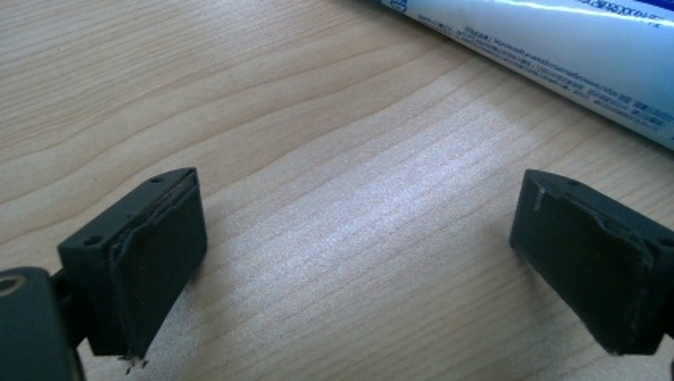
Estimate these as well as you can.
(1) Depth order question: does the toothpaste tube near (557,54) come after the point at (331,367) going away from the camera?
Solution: Yes
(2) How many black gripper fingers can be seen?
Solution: Two
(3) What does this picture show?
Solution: A blue and white tube with printed text lies on a light tabletop beyond a pair of open black gripper fingers.
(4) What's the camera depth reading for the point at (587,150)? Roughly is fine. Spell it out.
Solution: Twelve centimetres
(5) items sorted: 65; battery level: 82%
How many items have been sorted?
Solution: 65 items
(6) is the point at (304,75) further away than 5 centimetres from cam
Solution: Yes
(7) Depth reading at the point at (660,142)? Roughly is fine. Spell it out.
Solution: Eleven centimetres
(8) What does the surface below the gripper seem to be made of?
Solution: It looks like light wood or a wood-grain laminate.
